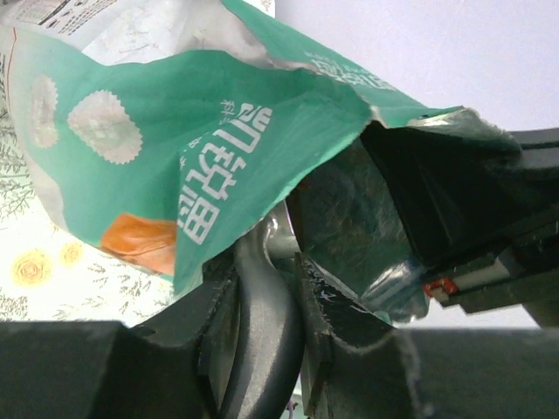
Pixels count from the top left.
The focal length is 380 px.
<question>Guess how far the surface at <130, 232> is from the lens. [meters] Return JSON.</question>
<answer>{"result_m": 0.165}</answer>
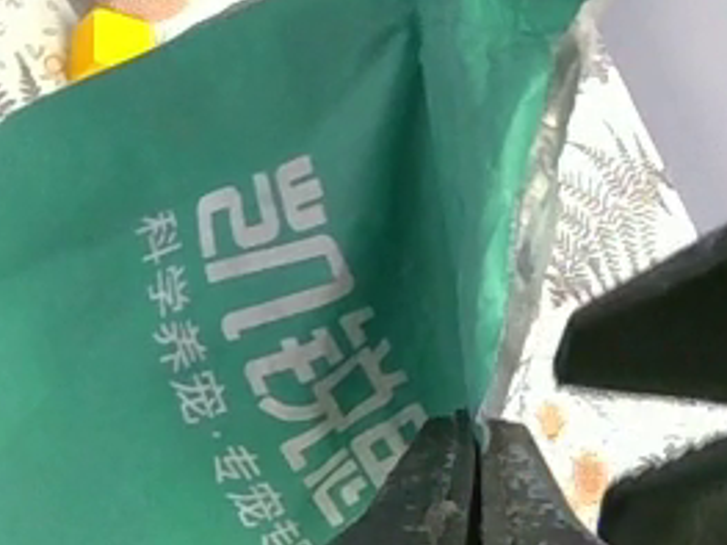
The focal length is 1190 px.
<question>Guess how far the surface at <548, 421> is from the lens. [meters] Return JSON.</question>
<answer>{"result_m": 0.622}</answer>
